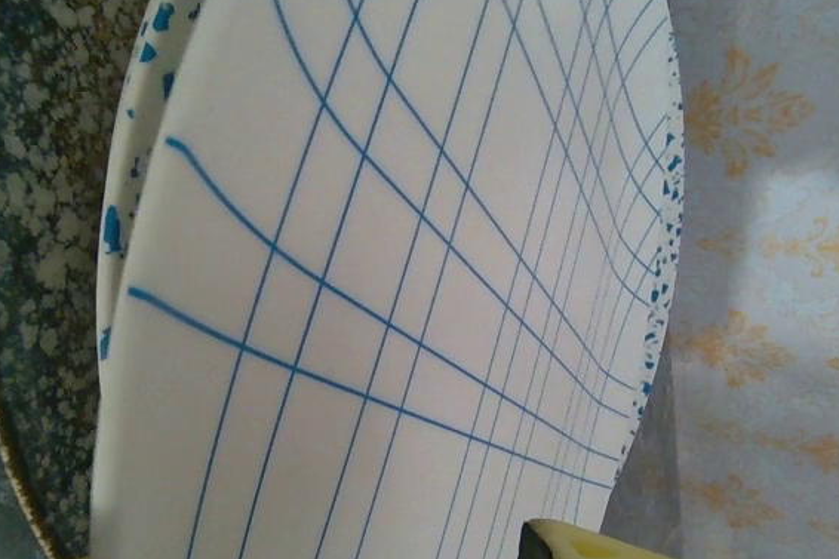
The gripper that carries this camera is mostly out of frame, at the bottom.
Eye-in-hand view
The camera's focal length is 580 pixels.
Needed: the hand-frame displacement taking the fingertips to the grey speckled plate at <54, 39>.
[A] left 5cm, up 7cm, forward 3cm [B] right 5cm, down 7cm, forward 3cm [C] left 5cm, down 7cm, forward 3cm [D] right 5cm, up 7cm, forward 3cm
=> [A] left 5cm, up 7cm, forward 3cm
